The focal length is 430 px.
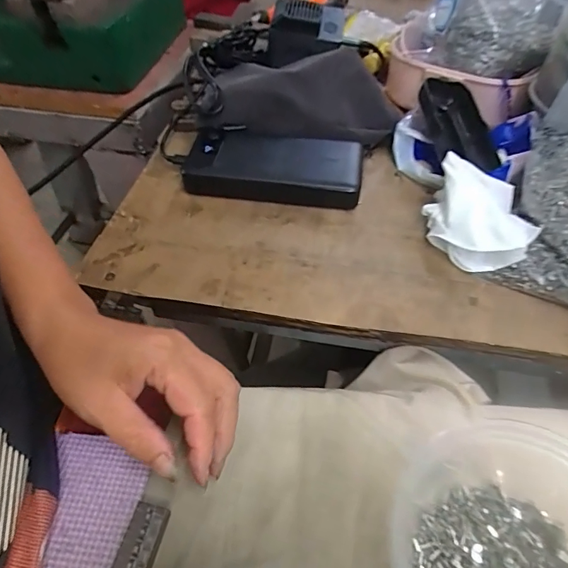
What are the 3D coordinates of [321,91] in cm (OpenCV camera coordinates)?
(3.6, -18.6, 41.5)

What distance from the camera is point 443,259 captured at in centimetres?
33.7

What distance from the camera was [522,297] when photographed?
0.31 meters

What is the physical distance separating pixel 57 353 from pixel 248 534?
0.487 feet

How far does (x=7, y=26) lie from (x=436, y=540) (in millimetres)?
721

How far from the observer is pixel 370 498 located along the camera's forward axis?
0.25 meters

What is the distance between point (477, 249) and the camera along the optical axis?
1.004 ft

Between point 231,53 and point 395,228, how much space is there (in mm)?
256

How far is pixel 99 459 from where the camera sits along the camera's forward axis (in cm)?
26.8

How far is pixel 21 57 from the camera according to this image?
0.57 m

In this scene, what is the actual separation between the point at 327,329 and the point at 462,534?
0.14 m

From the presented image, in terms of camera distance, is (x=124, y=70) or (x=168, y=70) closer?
(x=124, y=70)

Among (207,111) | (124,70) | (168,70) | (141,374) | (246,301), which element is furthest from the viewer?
(168,70)

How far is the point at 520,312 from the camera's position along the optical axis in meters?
0.30

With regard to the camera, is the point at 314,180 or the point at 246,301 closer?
the point at 246,301

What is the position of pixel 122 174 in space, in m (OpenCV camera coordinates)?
(-0.253, -0.172, 0.672)

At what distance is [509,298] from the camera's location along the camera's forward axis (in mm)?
311

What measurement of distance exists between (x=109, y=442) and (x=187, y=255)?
14.5cm

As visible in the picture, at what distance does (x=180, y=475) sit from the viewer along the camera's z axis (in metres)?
0.26

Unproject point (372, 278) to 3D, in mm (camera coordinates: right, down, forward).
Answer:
(67, -5, 325)

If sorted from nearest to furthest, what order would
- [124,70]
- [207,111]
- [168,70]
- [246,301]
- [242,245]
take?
1. [246,301]
2. [242,245]
3. [207,111]
4. [124,70]
5. [168,70]

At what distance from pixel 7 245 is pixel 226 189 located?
0.577 feet
